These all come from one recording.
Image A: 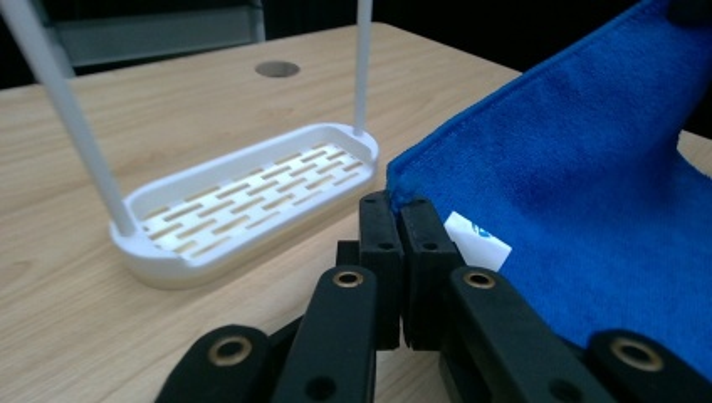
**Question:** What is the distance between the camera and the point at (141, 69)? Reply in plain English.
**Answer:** In camera coordinates, the point at (141, 69) has a depth of 38.7 cm.

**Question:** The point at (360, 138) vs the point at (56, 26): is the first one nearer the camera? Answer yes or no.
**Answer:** yes

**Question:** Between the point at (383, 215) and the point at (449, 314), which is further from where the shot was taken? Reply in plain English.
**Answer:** Between the point at (449, 314) and the point at (383, 215), the object deeper in the scene is the point at (383, 215).

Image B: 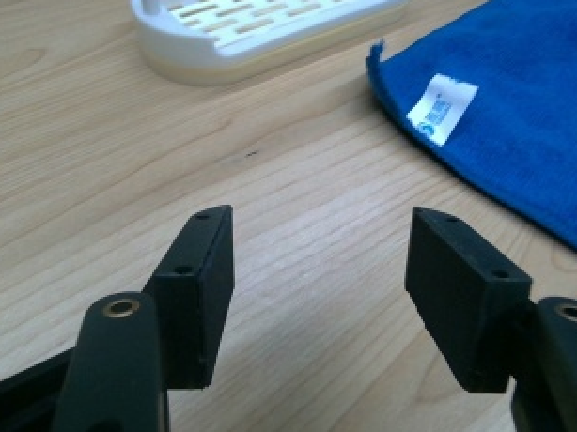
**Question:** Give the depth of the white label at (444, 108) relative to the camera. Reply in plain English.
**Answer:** The photo places the white label at (444, 108) at a depth of 18.2 cm.

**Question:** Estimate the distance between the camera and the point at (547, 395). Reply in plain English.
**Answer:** The camera sees the point at (547, 395) at a depth of 6.2 cm.

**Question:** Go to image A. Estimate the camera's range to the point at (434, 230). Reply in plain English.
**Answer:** Seen from the camera, the point at (434, 230) lies at a depth of 8.6 cm.

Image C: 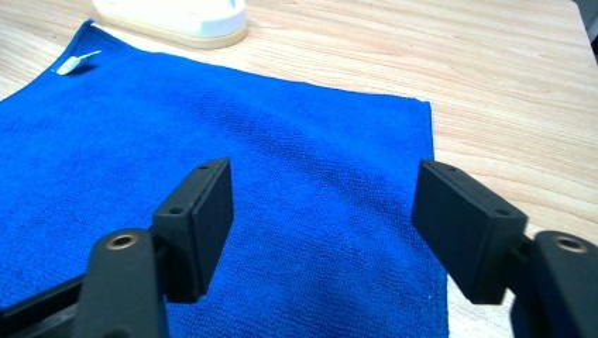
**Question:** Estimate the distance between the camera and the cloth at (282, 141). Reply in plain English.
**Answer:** The depth at the cloth at (282, 141) is 18.4 cm.

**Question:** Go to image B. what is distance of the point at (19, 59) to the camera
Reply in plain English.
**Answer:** The point at (19, 59) appears at a camera distance of 19.5 cm.

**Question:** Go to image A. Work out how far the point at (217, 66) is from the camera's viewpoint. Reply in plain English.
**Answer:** The camera is separated from the point at (217, 66) by 40.8 cm.

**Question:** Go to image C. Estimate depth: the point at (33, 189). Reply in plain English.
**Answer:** The camera sees the point at (33, 189) at a depth of 16.7 cm.

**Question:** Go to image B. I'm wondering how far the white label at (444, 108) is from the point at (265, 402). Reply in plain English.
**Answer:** Going straight from the point at (265, 402) to the white label at (444, 108) covers 14.3 cm.

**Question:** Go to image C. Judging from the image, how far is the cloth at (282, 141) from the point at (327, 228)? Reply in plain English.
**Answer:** A straight line from the cloth at (282, 141) to the point at (327, 228) would be 6.1 cm long.

